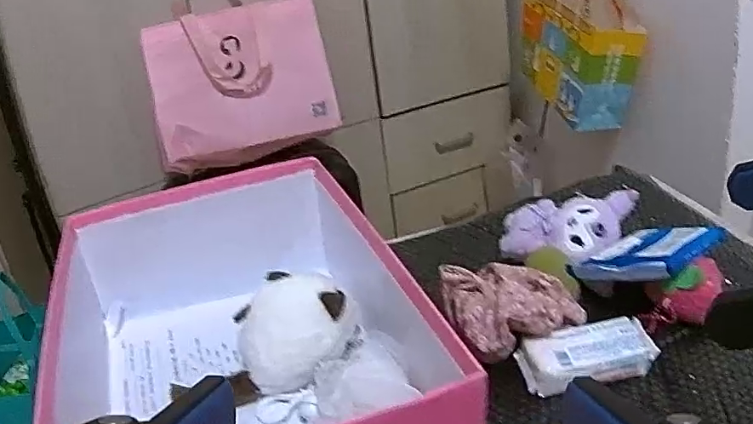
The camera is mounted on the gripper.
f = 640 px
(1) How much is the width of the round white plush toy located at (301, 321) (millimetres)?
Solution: 80 millimetres
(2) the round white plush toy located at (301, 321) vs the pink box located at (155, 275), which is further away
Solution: the pink box
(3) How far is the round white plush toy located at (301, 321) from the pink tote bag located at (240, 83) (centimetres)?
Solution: 75.5 centimetres
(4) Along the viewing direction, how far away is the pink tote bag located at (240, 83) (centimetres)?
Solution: 104.6 centimetres
